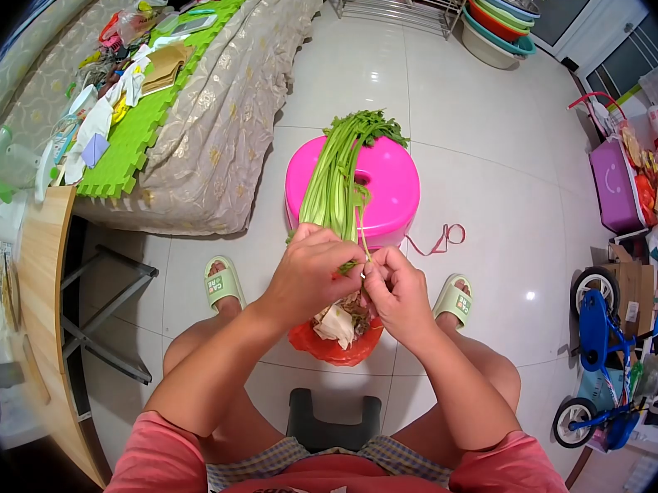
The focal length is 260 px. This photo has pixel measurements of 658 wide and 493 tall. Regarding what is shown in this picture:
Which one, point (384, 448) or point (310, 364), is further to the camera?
point (310, 364)

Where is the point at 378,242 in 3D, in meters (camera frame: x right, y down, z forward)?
(0.115, -0.009, 0.587)

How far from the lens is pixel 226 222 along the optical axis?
22.90 inches

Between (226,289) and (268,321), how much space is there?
495 millimetres

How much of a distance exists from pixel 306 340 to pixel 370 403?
34.2 cm

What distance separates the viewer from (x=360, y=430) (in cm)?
54.3

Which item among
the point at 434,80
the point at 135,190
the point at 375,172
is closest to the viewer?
the point at 135,190

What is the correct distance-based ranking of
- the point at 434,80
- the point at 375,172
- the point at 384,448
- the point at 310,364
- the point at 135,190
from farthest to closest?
the point at 434,80 > the point at 310,364 > the point at 375,172 > the point at 135,190 > the point at 384,448

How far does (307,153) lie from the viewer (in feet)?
1.761

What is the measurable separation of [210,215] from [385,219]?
0.373 meters

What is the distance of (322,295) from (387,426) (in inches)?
28.63

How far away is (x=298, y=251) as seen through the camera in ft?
0.797

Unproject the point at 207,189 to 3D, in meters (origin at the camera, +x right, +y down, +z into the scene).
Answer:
(-0.243, -0.114, 0.460)

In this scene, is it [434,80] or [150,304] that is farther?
[434,80]

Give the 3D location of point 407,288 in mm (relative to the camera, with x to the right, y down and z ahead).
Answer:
(78, 42, 245)

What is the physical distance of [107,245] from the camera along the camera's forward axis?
0.755m

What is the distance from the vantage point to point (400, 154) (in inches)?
21.01

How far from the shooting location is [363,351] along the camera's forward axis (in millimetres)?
547

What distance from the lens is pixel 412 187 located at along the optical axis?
52.6 cm

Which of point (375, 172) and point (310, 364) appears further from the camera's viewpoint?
point (310, 364)

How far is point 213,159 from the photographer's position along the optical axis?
45.2 cm

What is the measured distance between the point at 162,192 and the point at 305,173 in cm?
30.0

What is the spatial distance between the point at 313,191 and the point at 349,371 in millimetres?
560
